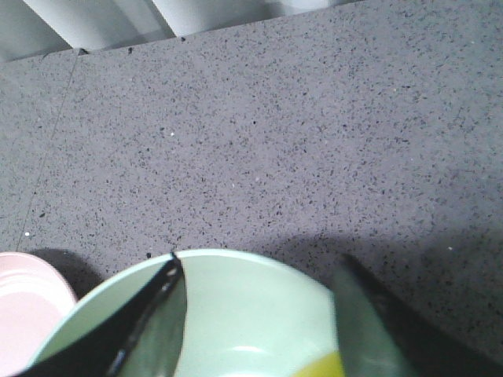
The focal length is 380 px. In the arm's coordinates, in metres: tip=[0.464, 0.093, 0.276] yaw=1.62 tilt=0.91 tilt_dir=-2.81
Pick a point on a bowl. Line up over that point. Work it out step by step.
Bowl: at (251, 315)
Where the gripper would land: (314, 321)
Gap right in the image ≈ -0.043 m
Gap up in the image ≈ 0.011 m
Image right, in the arm's axes = (cos(yaw), sin(yaw)) = (cos(1.62), sin(1.62)) = (-0.049, 0.999)
Image up, in the arm's axes = (-sin(yaw), cos(yaw)) = (-0.999, -0.049)
Move = gap right × image right + gap up × image up = -0.043 × (-0.049, 0.999) + 0.011 × (-0.999, -0.049) = (-0.009, -0.043) m
Target = tip + move = (0.464, 0.093) + (-0.009, -0.043) = (0.455, 0.050) m
Distance to move = √((-0.009)² + (-0.043)²) = 0.044 m
Lined up before moving (within 0.02 m)? 0.044 ≥ 0.02, so no
